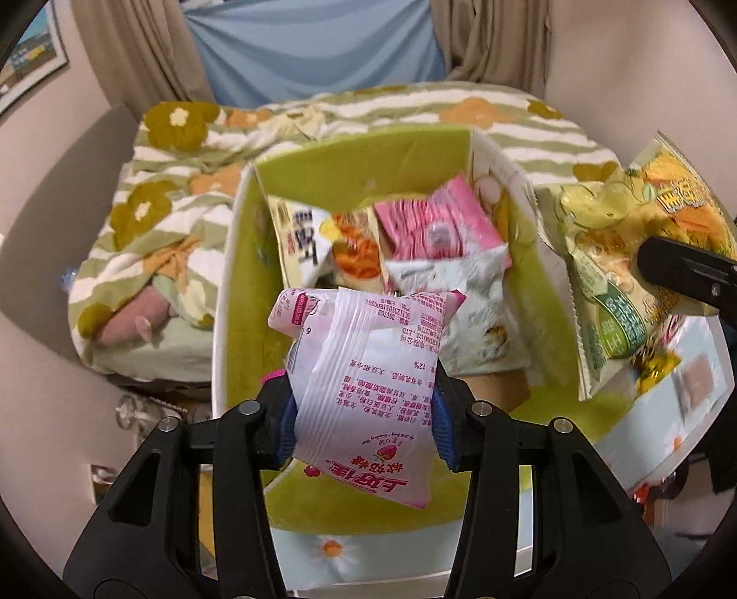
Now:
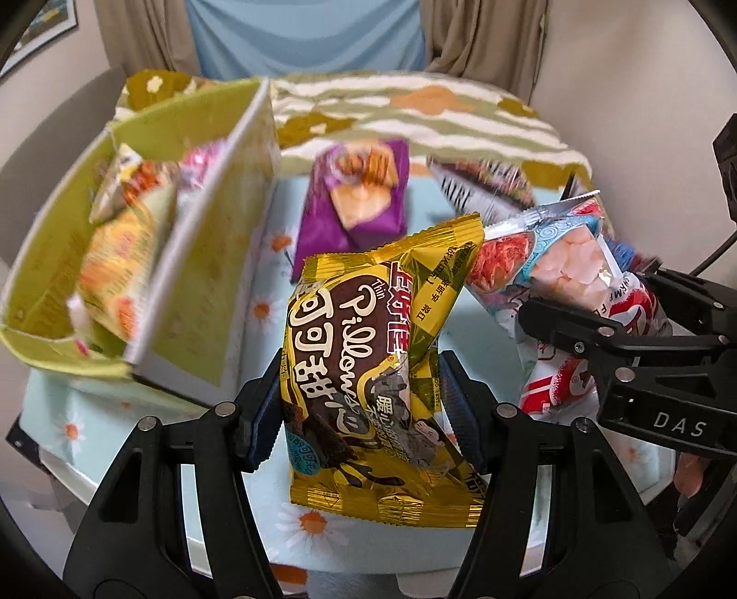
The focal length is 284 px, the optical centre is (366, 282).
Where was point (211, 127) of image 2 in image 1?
[407, 169]
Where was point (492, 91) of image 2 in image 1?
[516, 95]
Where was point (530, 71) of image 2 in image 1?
[540, 69]
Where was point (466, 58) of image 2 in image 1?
[484, 63]
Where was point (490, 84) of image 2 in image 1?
[508, 86]
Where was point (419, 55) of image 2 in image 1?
[435, 64]
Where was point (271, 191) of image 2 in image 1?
hidden
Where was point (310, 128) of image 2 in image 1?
hidden
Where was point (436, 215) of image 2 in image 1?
hidden
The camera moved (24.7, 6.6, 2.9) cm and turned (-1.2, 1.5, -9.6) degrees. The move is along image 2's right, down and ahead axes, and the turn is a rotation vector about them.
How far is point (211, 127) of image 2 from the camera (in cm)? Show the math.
Match in image 1: (407, 169)
Lens distortion: too large to triangulate
Estimated depth ≈ 27.3 cm
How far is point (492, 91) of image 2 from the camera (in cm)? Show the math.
Match in image 1: (516, 95)
Lens distortion: too large to triangulate
Estimated depth ≈ 90.9 cm
